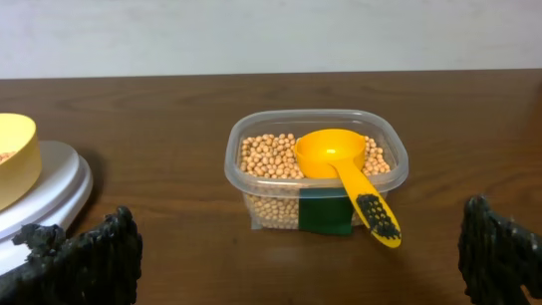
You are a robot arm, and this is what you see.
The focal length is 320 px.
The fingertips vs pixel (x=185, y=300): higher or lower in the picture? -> In the picture, the fingertips appear higher than pixel (x=185, y=300).
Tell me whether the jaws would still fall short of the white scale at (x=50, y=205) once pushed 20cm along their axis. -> No.
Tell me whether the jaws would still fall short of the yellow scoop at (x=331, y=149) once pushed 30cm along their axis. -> No.
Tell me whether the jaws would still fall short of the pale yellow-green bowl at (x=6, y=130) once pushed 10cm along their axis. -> Yes.
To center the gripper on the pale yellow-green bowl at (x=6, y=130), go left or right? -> It's left for the pale yellow-green bowl at (x=6, y=130).
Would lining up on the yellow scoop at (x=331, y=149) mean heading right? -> Yes.
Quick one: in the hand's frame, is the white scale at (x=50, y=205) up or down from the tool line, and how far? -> In the gripper frame, the vertical correction needed to align with the white scale at (x=50, y=205) is 11.4cm down.
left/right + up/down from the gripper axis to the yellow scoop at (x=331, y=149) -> In gripper coordinates, pointing the fingers straight at the yellow scoop at (x=331, y=149) calls for a shift of 3.8cm to the right and 8.4cm down.
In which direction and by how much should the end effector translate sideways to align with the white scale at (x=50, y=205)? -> Maybe 21.7cm to the left.
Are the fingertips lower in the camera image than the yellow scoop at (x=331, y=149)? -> Yes.
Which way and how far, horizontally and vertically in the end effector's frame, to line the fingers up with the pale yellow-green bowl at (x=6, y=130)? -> Move the gripper 28.8cm to the left and 6.8cm down.
